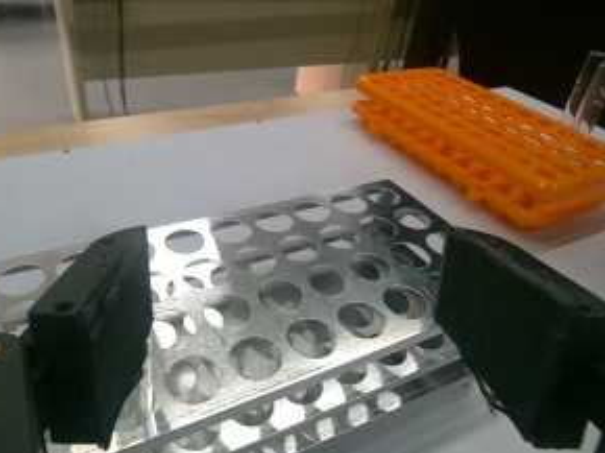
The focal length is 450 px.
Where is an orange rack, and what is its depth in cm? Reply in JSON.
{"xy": [533, 170], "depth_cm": 34.3}
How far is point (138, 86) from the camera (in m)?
2.241
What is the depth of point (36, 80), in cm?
237.0
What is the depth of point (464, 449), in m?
0.216
